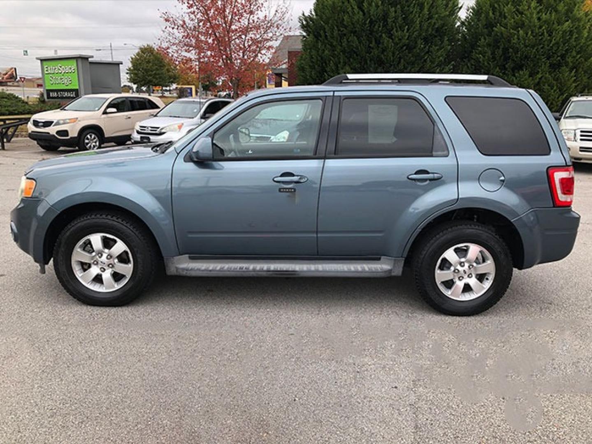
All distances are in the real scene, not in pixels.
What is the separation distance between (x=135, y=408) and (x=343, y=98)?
274 centimetres

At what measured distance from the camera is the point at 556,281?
509 cm

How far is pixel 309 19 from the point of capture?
15.0 meters

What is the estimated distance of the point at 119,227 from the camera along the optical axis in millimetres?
4176

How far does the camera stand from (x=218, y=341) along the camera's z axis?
379 cm

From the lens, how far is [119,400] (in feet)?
10.0

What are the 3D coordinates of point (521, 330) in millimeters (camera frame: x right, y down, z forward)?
(1724, 834, 4023)

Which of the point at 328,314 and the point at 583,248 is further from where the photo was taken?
the point at 583,248

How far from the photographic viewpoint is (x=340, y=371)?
3.40m

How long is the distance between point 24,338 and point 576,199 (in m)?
8.80

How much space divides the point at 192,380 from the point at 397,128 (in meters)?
2.44

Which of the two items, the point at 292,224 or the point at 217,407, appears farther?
the point at 292,224

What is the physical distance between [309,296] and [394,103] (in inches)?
71.1

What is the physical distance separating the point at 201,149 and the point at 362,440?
2395mm

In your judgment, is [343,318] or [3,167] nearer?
[343,318]

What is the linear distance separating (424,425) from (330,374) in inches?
27.9

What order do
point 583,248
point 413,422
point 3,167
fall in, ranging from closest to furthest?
point 413,422 < point 583,248 < point 3,167

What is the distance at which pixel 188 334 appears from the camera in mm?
3900

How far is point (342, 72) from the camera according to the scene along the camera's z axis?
1434cm

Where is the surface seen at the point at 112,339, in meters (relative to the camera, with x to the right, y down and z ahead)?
(-1.33, 0.85, 3.80)

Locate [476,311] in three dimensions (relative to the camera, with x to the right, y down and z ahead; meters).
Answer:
(1.45, 0.72, 4.23)

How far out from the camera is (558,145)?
4141 mm

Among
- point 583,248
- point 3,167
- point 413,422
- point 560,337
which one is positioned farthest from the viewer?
point 3,167
